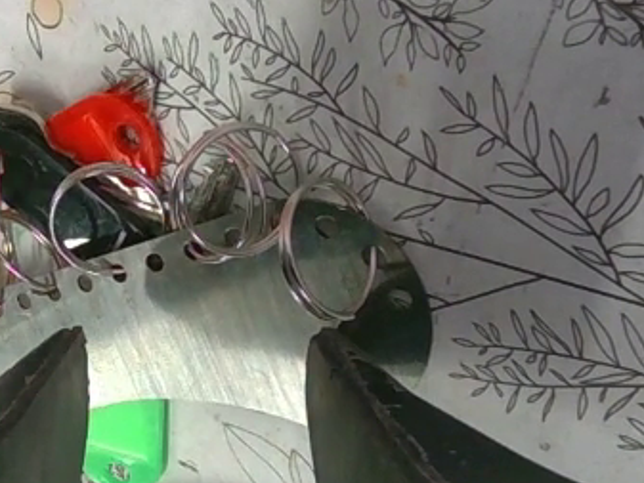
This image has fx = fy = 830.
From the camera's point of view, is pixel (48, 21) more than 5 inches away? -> yes
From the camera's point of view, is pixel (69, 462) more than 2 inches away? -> yes
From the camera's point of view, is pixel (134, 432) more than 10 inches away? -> no
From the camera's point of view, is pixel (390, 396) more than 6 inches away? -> no
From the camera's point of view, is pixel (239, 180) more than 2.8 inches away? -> yes
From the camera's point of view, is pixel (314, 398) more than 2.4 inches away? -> yes
